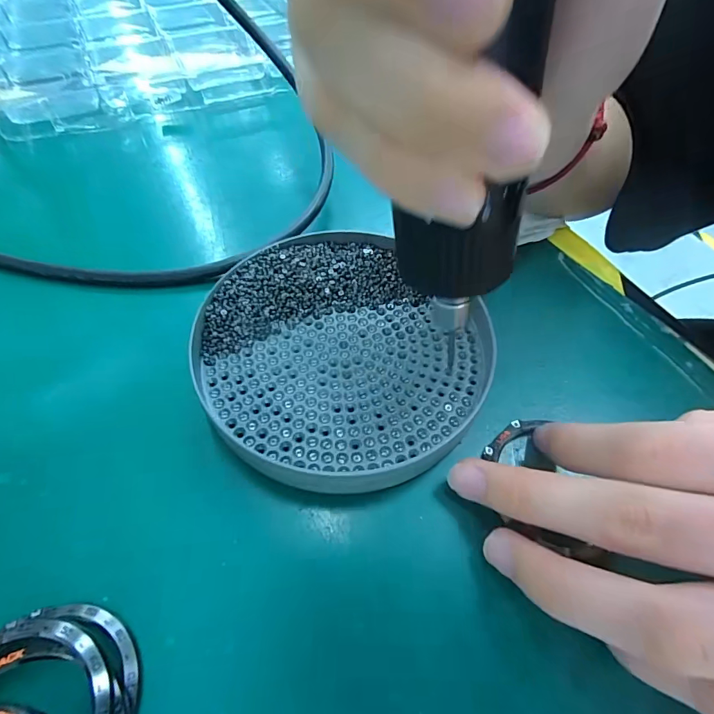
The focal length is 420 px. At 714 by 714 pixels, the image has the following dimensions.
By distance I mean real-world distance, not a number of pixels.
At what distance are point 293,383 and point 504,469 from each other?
80mm

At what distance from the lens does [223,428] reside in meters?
0.148

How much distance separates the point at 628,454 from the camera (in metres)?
0.110

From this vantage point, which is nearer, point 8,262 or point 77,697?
point 77,697

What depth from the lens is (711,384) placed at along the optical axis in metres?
0.171

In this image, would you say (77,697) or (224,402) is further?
(224,402)

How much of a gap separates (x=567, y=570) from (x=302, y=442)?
3.39 inches

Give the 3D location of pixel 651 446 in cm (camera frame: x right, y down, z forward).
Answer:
(7.6, 2.3, 10.7)

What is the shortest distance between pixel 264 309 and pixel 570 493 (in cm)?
12.7

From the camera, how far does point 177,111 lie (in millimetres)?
291

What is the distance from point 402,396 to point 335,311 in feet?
0.160

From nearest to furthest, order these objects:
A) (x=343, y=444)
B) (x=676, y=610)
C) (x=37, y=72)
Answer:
(x=676, y=610), (x=343, y=444), (x=37, y=72)

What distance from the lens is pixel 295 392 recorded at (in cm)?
15.7

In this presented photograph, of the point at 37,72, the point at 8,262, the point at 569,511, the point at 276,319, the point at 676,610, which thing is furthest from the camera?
the point at 37,72

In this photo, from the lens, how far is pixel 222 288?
17.2 cm

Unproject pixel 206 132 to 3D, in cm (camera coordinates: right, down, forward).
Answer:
(-11.2, -16.7, 31.1)

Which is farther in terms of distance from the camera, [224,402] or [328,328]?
[328,328]

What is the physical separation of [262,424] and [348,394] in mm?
33

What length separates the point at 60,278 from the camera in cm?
19.5

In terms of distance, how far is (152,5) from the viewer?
1.362 feet

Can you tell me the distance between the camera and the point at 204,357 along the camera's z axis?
164 mm

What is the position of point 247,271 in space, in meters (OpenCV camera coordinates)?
(-0.046, -0.037, 0.178)

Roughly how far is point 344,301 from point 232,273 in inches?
1.92
